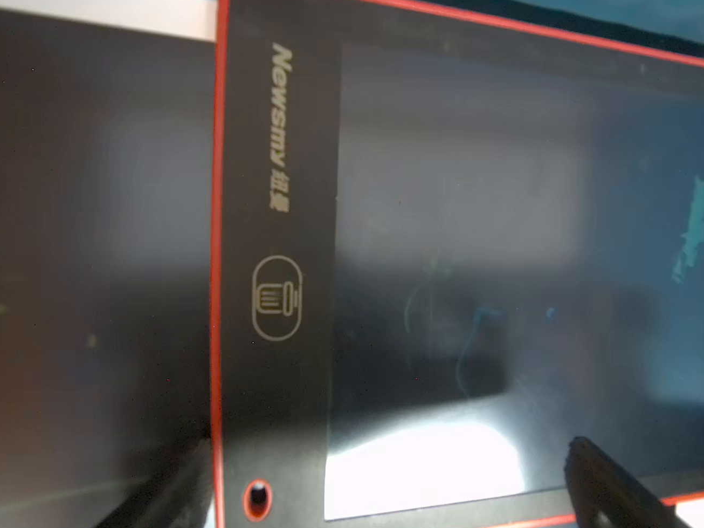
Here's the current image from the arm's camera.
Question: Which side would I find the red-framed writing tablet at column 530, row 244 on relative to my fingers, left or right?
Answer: right

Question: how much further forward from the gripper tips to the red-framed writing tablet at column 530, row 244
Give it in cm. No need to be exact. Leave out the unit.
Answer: 4

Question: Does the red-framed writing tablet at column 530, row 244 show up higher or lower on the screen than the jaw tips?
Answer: higher

